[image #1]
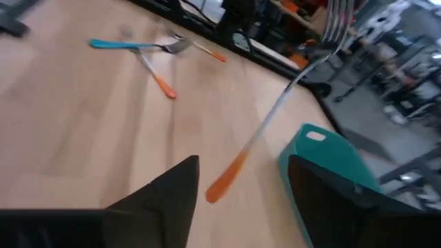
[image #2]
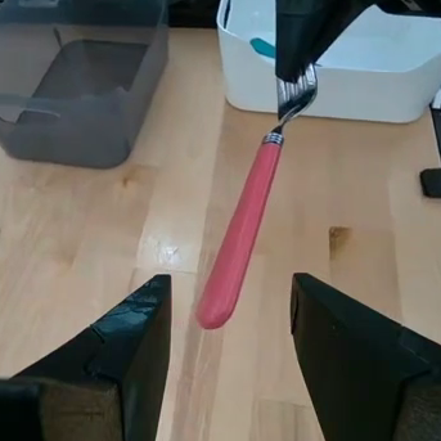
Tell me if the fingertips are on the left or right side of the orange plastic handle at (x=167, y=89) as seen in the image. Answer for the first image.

Right

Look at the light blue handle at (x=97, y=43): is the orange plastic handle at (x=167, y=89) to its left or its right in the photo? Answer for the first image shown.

Right

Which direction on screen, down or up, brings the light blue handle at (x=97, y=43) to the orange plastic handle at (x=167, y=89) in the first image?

Down

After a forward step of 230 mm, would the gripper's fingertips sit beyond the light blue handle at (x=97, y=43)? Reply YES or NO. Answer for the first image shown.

NO

